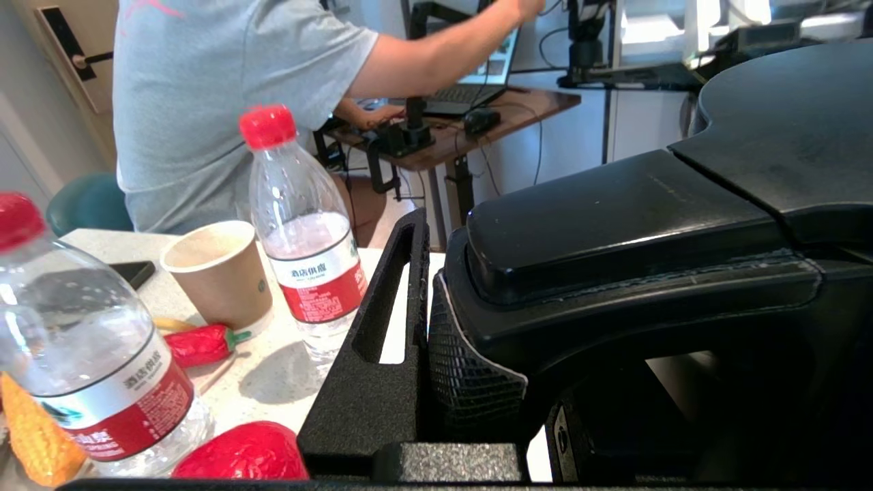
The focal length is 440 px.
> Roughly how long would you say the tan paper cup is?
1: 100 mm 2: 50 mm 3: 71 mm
1
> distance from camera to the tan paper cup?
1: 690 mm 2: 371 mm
2
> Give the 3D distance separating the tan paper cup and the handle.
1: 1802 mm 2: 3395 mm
1
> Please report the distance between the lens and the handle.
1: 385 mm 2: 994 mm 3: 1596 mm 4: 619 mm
3
